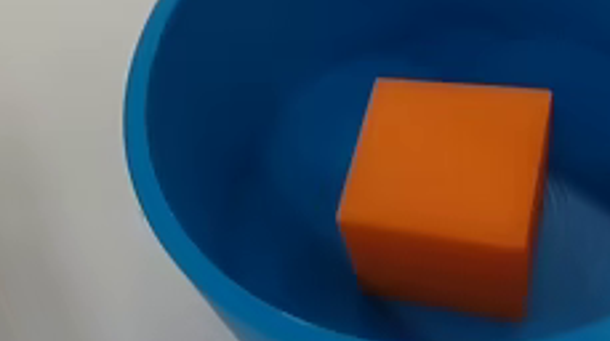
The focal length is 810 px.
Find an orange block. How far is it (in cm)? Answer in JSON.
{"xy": [451, 195], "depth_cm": 23.0}
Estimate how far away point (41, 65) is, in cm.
39.0
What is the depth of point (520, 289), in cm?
23.9
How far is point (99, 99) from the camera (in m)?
0.369
